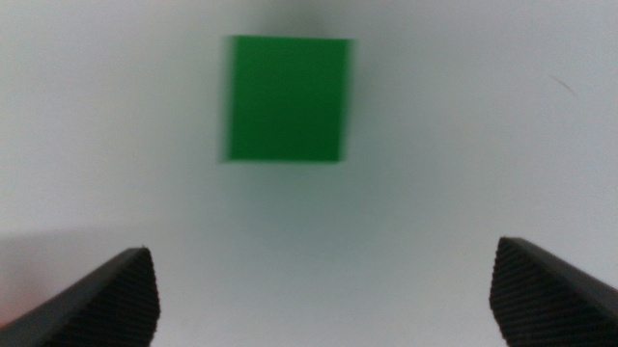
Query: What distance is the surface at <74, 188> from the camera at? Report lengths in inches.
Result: 8.7 in.
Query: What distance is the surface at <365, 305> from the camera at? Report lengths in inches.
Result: 9.4 in.
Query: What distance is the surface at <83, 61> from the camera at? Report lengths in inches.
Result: 8.4 in.
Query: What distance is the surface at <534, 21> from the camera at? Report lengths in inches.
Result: 8.5 in.
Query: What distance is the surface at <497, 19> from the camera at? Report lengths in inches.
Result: 8.5 in.
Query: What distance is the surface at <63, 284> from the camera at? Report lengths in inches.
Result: 9.1 in.
